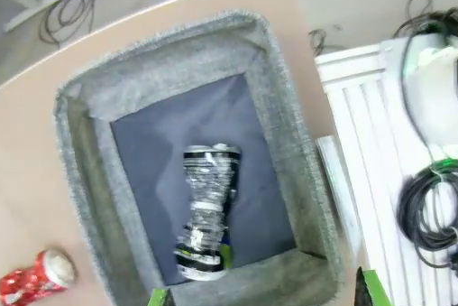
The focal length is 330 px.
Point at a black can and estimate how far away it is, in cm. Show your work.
Location: (206, 211)
Opposite edges: (200, 280), (213, 145)
Apparent size = √((213 − 200)² + (280 − 145)²) = 136 px
True size ≈ 13.2 cm
Depth = focal length × true size ÷ apparent size = 330 × 13.2 ÷ 136 = 32.0 cm
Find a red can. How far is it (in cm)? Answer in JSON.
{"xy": [36, 279], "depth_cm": 33.4}
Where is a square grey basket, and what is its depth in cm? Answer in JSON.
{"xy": [84, 169], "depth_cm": 30.2}
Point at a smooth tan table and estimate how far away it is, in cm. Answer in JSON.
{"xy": [12, 205], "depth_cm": 36.5}
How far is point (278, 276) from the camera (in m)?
0.355
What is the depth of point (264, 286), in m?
0.355
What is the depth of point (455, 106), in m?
0.347
